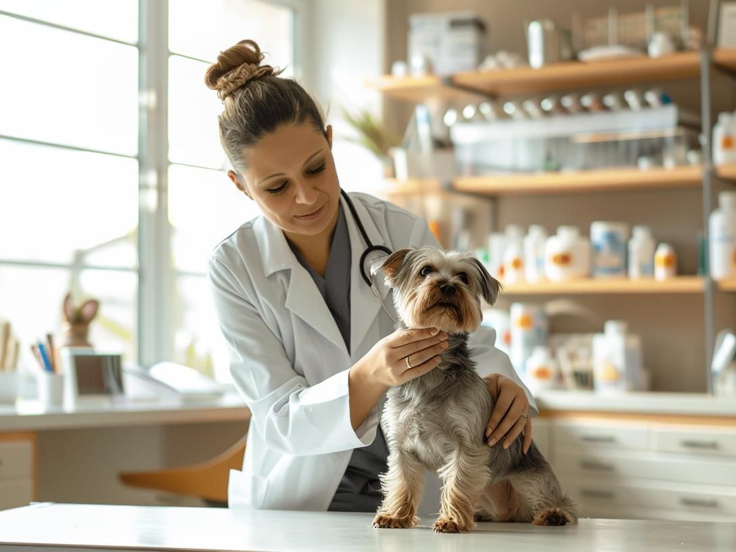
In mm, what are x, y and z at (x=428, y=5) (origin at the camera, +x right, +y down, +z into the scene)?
(282, -1261, 4658)

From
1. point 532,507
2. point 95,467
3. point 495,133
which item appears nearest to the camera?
point 532,507

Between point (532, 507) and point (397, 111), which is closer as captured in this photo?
point (532, 507)

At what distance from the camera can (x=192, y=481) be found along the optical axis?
3095 millimetres

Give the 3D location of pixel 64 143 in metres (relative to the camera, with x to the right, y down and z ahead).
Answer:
(-1.14, -0.50, 3.74)

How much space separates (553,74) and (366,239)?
2.46 metres

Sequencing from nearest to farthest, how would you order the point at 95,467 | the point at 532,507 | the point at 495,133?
1. the point at 532,507
2. the point at 95,467
3. the point at 495,133

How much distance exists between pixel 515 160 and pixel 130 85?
62.7 inches

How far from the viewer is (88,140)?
3.84m

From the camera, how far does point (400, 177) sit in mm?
4239

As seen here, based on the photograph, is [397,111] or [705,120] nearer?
[705,120]

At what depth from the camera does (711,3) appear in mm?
3968

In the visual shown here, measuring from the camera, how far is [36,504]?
1.76 metres

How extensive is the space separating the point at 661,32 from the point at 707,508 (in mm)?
1841

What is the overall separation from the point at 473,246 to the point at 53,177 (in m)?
1.83

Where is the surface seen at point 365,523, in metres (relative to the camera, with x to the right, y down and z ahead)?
(0.00, 0.37, 1.48)

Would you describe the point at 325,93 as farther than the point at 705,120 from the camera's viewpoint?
Yes

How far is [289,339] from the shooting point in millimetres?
1835

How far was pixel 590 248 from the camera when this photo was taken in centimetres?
405

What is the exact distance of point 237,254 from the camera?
1834mm

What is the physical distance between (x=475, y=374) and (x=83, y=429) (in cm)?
238

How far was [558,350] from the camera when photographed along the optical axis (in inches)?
161

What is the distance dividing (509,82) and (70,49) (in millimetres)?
1802
